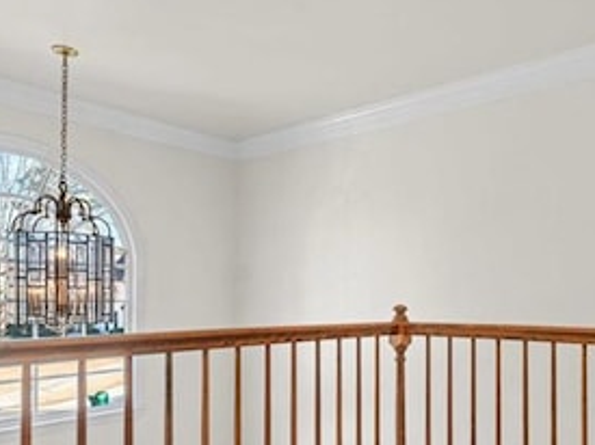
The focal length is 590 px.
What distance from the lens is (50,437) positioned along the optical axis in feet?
13.8

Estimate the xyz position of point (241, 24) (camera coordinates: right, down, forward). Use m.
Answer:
(-0.22, -0.92, 3.11)

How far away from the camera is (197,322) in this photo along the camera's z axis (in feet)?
16.3

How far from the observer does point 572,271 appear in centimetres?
287

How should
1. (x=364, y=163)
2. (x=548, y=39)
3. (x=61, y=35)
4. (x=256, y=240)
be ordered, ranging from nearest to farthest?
(x=548, y=39), (x=61, y=35), (x=364, y=163), (x=256, y=240)

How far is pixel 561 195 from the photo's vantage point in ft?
9.75

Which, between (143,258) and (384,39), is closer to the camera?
(384,39)

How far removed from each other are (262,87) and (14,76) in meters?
1.43

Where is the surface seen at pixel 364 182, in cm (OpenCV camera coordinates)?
(49, -27, 418)

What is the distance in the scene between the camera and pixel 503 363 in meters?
3.13

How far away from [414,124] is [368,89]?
356 mm

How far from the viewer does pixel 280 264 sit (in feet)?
15.8

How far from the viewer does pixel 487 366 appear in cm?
322

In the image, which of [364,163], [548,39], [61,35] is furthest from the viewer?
[364,163]

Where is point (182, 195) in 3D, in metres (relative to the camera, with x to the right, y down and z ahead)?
(-0.82, -0.18, 5.03)

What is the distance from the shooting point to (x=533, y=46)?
2.98 m

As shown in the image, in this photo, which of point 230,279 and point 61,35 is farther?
point 230,279

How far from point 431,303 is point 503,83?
4.54ft

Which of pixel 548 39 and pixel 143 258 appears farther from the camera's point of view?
pixel 143 258

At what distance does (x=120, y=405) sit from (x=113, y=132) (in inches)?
77.3

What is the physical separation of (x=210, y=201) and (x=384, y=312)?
1.88m

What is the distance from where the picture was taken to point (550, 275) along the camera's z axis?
9.75 feet

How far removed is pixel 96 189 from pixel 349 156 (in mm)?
1755
